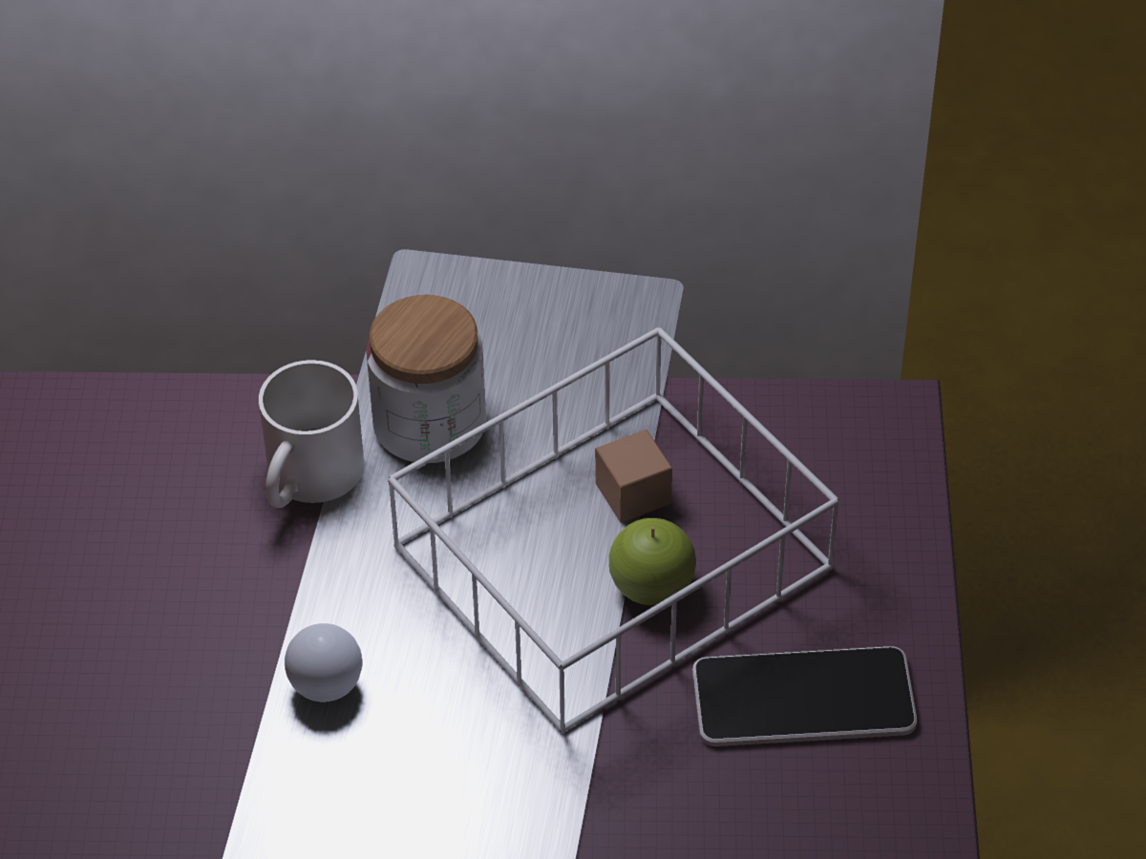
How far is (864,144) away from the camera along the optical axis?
253.2cm

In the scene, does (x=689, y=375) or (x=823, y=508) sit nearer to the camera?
(x=823, y=508)

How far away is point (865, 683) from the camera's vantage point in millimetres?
2111

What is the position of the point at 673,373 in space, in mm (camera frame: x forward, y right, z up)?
(2764, 96, 53)

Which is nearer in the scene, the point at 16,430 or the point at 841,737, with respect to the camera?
the point at 841,737

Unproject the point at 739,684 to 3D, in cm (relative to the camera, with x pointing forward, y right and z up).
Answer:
(211.1, 12.1, -18.6)

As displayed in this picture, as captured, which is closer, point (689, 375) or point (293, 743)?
point (293, 743)

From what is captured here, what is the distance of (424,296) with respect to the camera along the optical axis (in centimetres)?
222.8

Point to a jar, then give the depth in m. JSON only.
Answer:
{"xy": [425, 376], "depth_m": 2.181}

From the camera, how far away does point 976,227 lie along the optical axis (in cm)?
374.3

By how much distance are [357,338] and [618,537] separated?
0.655 metres

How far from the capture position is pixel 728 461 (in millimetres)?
2250

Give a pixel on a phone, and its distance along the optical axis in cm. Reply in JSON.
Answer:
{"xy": [803, 696], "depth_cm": 210.4}

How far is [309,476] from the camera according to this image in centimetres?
221.0

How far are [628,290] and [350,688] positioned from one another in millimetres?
462

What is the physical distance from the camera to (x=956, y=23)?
4001mm

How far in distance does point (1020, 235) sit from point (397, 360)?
171.4 cm

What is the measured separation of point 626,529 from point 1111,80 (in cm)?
197.9

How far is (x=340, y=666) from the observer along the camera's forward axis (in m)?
2.075
